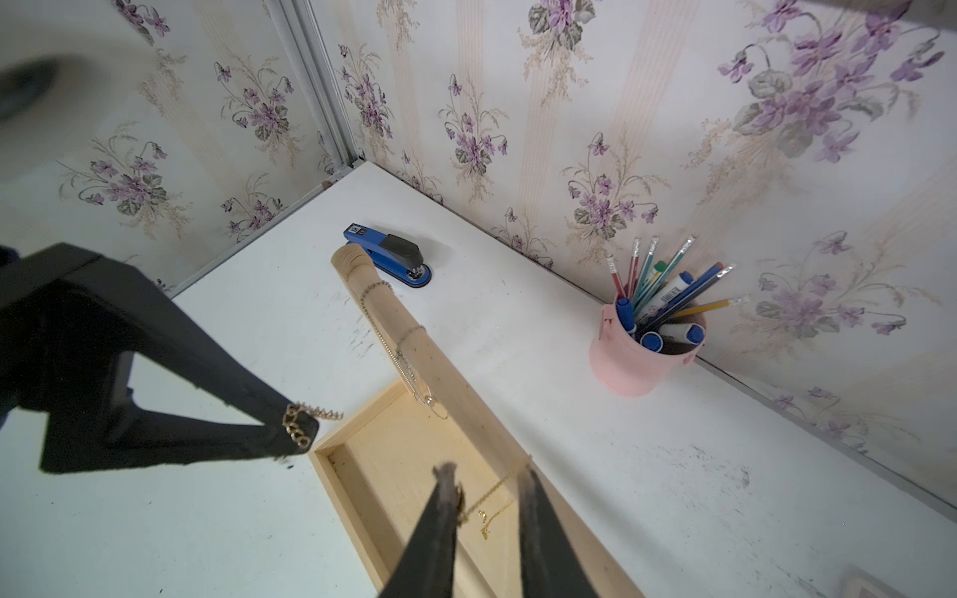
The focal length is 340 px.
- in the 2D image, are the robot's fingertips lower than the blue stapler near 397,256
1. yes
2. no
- 1. yes
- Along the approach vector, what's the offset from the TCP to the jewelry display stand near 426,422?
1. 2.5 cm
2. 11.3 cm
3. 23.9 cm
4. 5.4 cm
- 3. 23.9 cm
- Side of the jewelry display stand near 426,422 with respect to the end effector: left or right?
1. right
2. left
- 2. left
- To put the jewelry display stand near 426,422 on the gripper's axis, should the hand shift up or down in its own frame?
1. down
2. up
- 1. down
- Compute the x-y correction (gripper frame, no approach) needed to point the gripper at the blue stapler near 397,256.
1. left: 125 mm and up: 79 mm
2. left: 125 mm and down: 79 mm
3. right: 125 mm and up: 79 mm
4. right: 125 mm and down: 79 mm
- 2. left: 125 mm and down: 79 mm
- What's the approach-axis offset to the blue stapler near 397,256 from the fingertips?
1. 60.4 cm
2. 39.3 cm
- 2. 39.3 cm
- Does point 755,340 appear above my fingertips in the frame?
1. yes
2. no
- 1. yes
